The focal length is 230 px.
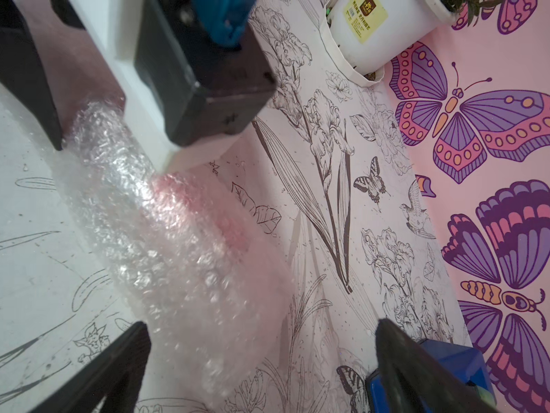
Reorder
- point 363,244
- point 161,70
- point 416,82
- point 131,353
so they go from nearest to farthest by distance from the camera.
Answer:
point 161,70, point 131,353, point 363,244, point 416,82

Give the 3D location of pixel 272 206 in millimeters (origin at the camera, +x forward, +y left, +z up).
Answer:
(260, 4, 0)

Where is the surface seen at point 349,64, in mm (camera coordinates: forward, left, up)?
(401, -126, 226)

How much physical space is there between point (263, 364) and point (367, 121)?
39.3cm

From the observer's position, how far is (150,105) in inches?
2.68

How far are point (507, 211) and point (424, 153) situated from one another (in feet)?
0.526

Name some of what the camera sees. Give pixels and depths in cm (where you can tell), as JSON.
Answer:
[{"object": "potted plant", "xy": [362, 35], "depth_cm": 38.0}, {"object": "red tint", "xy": [187, 200]}]

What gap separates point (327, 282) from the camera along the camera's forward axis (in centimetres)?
28.0

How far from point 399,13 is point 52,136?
439 mm

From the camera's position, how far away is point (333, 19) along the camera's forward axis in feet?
1.315

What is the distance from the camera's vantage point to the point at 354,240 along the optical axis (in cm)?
32.6

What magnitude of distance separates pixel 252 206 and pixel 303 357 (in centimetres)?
15.1

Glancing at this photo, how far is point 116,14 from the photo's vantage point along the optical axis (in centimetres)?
5.7

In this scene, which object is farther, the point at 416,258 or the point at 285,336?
the point at 416,258

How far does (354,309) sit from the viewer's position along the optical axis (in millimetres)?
295

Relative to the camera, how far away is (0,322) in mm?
127

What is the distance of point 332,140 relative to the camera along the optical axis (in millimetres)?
354

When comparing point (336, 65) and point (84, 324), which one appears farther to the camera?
point (336, 65)
